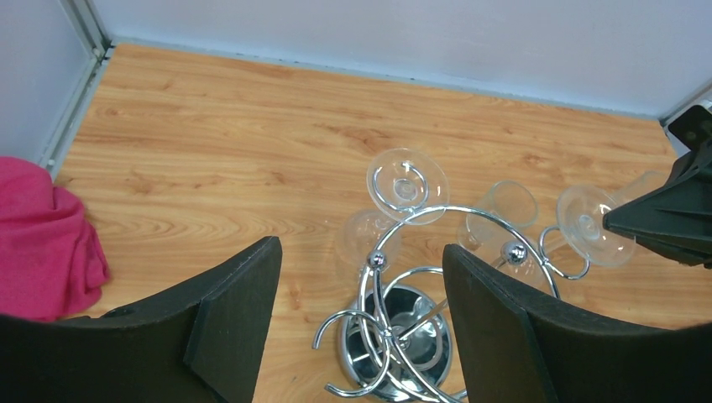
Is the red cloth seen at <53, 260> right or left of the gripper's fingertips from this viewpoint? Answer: left
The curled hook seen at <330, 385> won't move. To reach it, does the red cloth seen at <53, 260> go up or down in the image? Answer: down
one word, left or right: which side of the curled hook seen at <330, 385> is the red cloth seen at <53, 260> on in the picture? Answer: left
